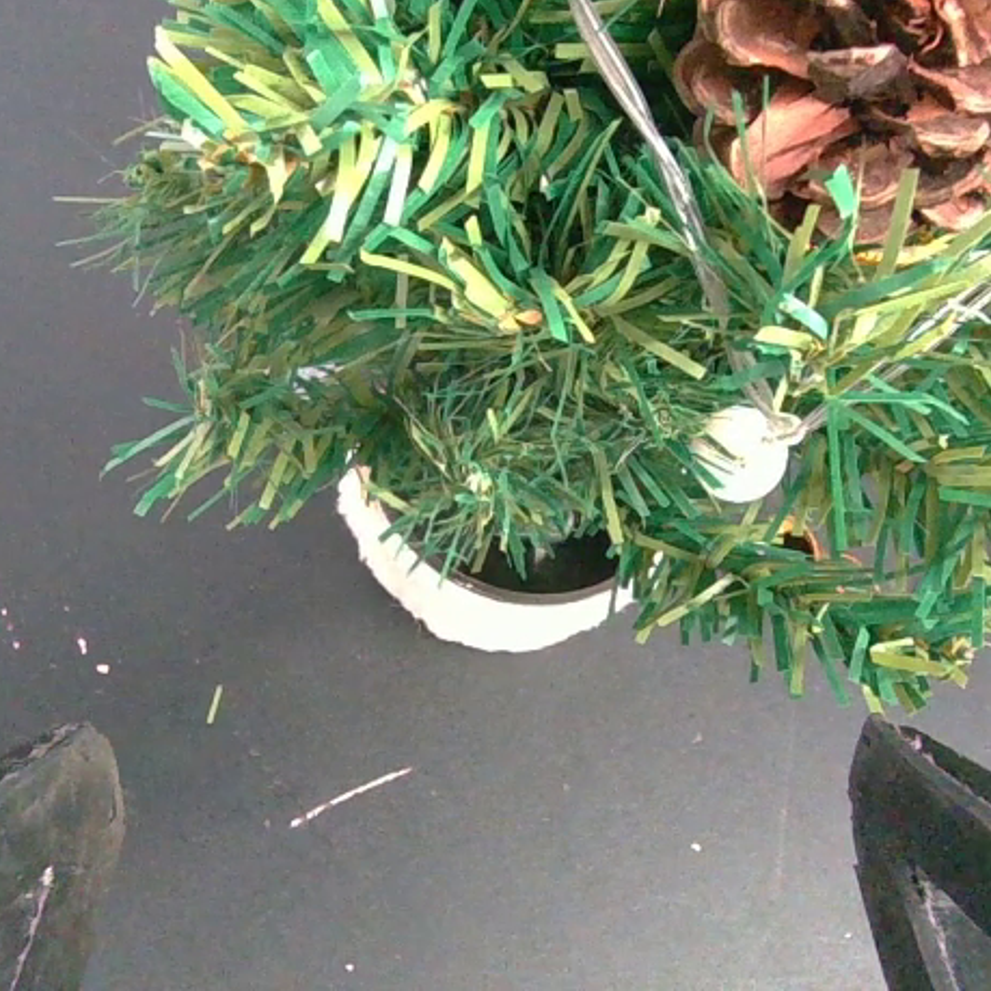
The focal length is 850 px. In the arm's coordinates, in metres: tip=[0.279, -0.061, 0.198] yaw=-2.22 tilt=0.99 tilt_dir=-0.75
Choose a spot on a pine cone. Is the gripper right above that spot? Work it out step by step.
Pine cone: pixel (929, 63)
Where the gripper would land: (394, 900)
Error right in the image ≈ 0.037 m
Error up in the image ≈ 0.059 m
Image right, in the arm's axes = (cos(yaw), sin(yaw)) = (cos(-2.22), sin(-2.22)) = (-0.605, -0.797)
Image up, in the arm's axes = (-sin(yaw), cos(yaw)) = (0.797, -0.605)
Move = error right × image right + error up × image up = 0.037 × (-0.605, -0.797) + 0.059 × (0.797, -0.605) = (0.025, -0.065) m
Target = tip + move = (0.279, -0.061) + (0.025, -0.065) = (0.304, -0.126) m
Distance to move = √(0.025² + (-0.065)²) = 0.070 m
Lined up (within 0.02 m)? 0.070 ≥ 0.02, so no
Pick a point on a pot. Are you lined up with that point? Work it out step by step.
Pot: pixel (493, 612)
Where the gripper would land: (394, 900)
Error right in the image ≈ 0.022 m
Error up in the image ≈ 0.077 m
Image right, in the arm's axes = (cos(yaw), sin(yaw)) = (cos(-2.22), sin(-2.22)) = (-0.605, -0.797)
Image up, in the arm's axes = (-sin(yaw), cos(yaw)) = (0.797, -0.605)
Move = error right × image right + error up × image up = 0.022 × (-0.605, -0.797) + 0.077 × (0.797, -0.605) = (0.048, -0.064) m
Target = tip + move = (0.279, -0.061) + (0.048, -0.064) = (0.327, -0.125) m
Distance to move = √(0.048² + (-0.064)²) = 0.080 m
Lined up (within 0.02 m)? 0.080 ≥ 0.02, so no
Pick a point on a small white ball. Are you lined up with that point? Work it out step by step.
Small white ball: pixel (737, 450)
Where the gripper would land: (394, 900)
Error right in the image ≈ 0.040 m
Error up in the image ≈ 0.052 m
Image right, in the arm's axes = (cos(yaw), sin(yaw)) = (cos(-2.22), sin(-2.22)) = (-0.605, -0.797)
Image up, in the arm's axes = (-sin(yaw), cos(yaw)) = (0.797, -0.605)
Move = error right × image right + error up × image up = 0.040 × (-0.605, -0.797) + 0.052 × (0.797, -0.605) = (0.017, -0.063) m
Target = tip + move = (0.279, -0.061) + (0.017, -0.063) = (0.296, -0.124) m
Distance to move = √(0.017² + (-0.063)²) = 0.065 m
Lined up (within 0.02 m)? 0.065 ≥ 0.02, so no
